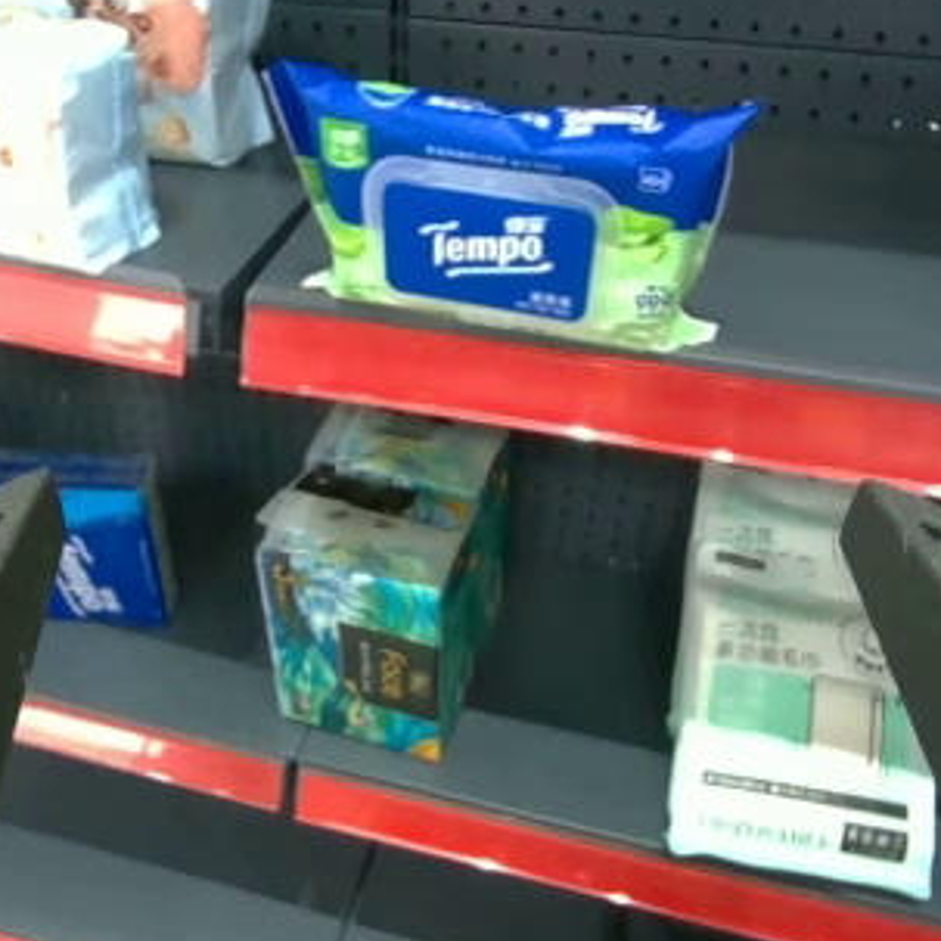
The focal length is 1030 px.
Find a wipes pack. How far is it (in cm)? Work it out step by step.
Position in the image: (513, 197)
Endpoints: (307, 191), (716, 227)
Size in the image = √((716 − 307)² + (227 − 191)²) = 411 px
True size ≈ 18.2 cm
Depth = focal length × true size ÷ size in the image = 1030 × 18.2 ÷ 411 = 45.6 cm
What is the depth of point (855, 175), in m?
0.620
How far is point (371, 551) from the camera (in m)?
0.663
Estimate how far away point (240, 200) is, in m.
0.586
